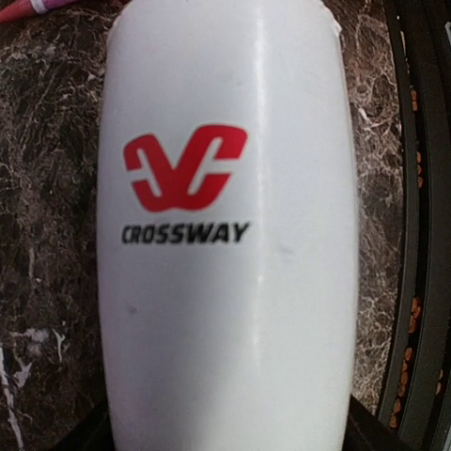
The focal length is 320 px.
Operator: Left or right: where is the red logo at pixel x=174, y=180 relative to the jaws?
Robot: left
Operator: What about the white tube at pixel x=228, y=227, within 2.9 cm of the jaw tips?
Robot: no
